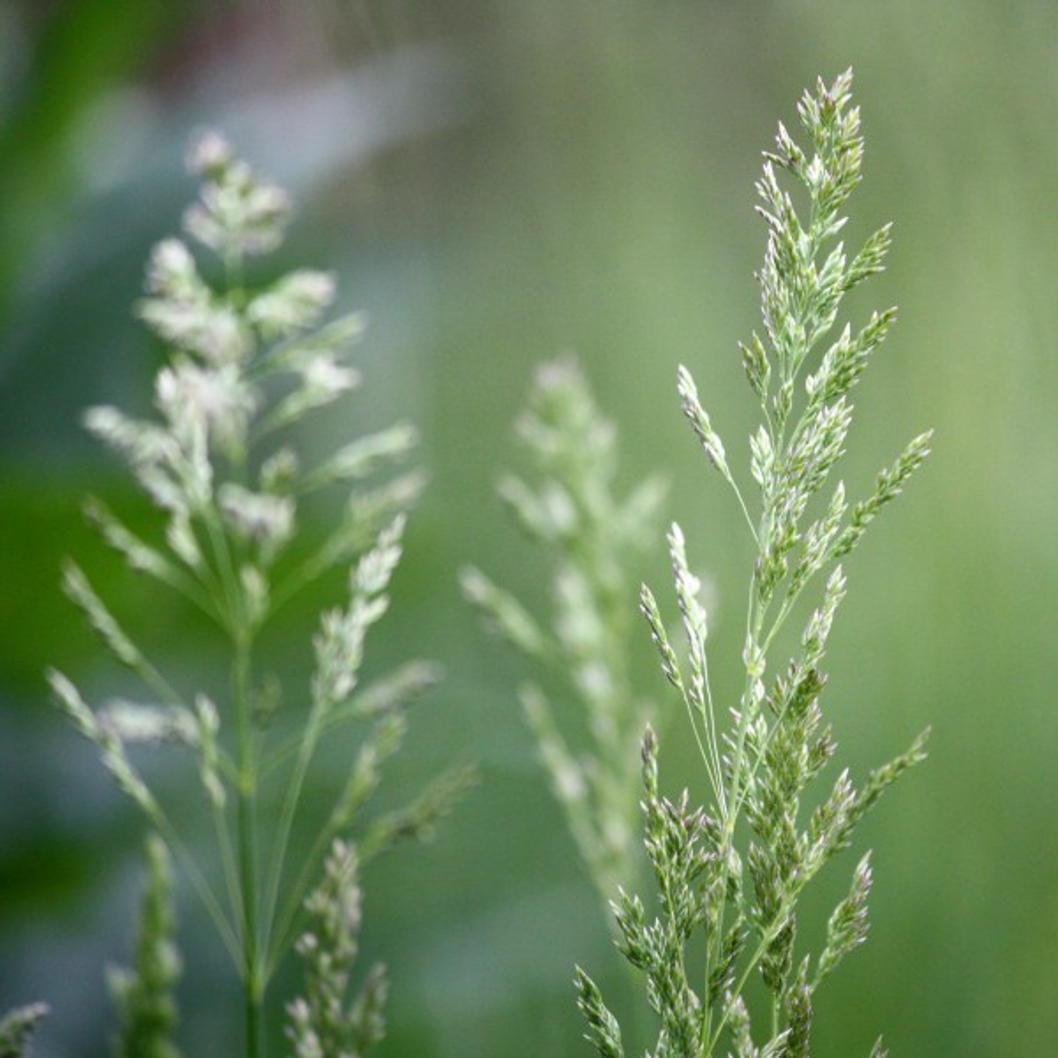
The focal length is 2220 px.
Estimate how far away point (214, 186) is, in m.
0.32
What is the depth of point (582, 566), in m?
0.38
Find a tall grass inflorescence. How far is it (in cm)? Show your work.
Location: (774, 707)
Endpoints: (718, 1053), (838, 80)
Span in pixels = sqrt((838 - 718)^2 + (1053 - 80)^2) = 980 px
True span ≈ 11.2 cm
Distance = focal length * true span / span in pixels = 2220 * 11.2 / 980 = 25.4 cm
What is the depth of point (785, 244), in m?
0.26
